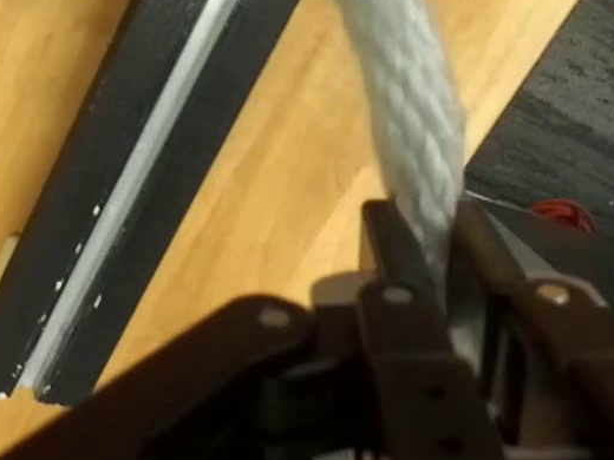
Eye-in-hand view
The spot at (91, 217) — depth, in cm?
Around 40.1 centimeters.
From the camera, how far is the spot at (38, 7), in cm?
Around 39.4 centimeters.
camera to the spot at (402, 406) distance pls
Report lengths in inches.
Around 3.8 inches.
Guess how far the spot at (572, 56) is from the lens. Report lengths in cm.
Around 159.1 centimeters.
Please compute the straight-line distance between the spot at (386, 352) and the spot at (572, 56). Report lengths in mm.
Around 1590 millimeters.
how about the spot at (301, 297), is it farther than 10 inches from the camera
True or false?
True.
